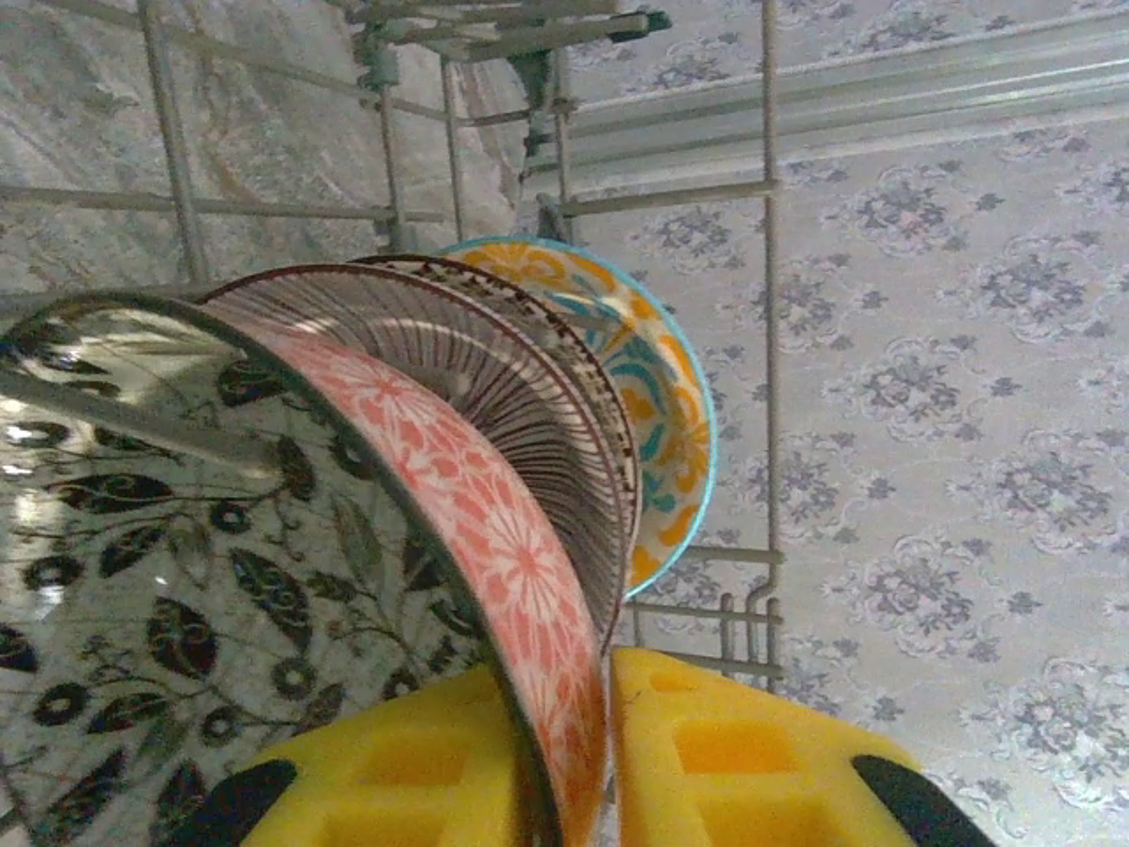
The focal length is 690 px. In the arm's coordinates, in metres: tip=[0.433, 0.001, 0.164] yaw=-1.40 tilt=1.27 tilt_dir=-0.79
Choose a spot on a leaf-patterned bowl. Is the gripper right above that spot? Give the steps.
Leaf-patterned bowl: pixel (198, 613)
Spot straight below the gripper: (105, 648)
Gap right in the picture ≈ 0.010 m
Gap up in the picture ≈ 0.005 m
Picture right, in the arm's axes = (cos(yaw), sin(yaw)) = (cos(-1.40), sin(-1.40)) = (0.170, -0.985)
Picture up, in the arm's axes = (-sin(yaw), cos(yaw)) = (0.985, 0.170)
Move = gap right · picture right + gap up · picture up = 0.010 · (0.170, -0.985) + 0.005 · (0.985, 0.170) = (0.007, -0.009) m
Target = tip + move = (0.433, 0.001) + (0.007, -0.009) = (0.440, -0.008) m
Distance to move = √(0.007² + (-0.009)²) = 0.011 m
Lined up (within 0.02 m)? 0.011 < 0.02, so yes
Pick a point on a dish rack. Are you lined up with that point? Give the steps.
Dish rack: pixel (747, 634)
Spot straight below the gripper: (105, 648)
Gap right in the picture ≈ 0.304 m
Gap up in the picture ≈ -0.041 m (as if seen from straight overhead; perspective puts the point's pixel above the landing spot)
Picture right, in the arm's axes = (cos(yaw), sin(yaw)) = (cos(-1.40), sin(-1.40)) = (0.170, -0.985)
Picture up, in the arm's axes = (-sin(yaw), cos(yaw)) = (0.985, 0.170)
Move = gap right · picture right + gap up · picture up = 0.304 · (0.170, -0.985) + (-0.041) · (0.985, 0.170) = (0.011, -0.306) m
Target = tip + move = (0.433, 0.001) + (0.011, -0.306) = (0.444, -0.305) m
Distance to move = √(0.011² + (-0.306)²) = 0.306 m
Lined up (within 0.02 m)? 0.306 ≥ 0.02, so no
